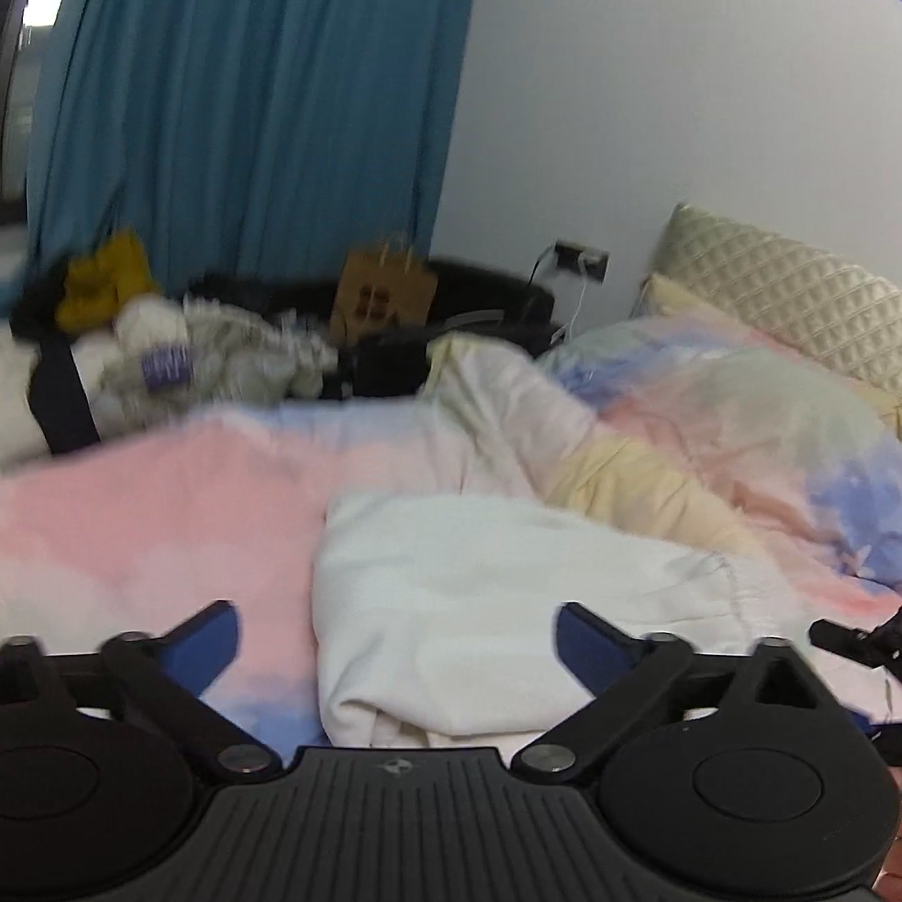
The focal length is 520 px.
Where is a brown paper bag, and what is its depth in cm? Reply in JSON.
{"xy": [384, 292], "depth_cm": 159.2}
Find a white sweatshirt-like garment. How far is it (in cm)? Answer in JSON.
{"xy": [498, 611], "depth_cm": 32.7}
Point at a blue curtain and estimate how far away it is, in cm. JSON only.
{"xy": [255, 139], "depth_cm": 135.0}
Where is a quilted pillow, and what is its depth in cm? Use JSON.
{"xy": [810, 313], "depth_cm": 81.6}
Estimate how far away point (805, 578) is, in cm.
46.5
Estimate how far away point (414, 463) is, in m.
0.595
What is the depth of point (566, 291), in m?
1.542
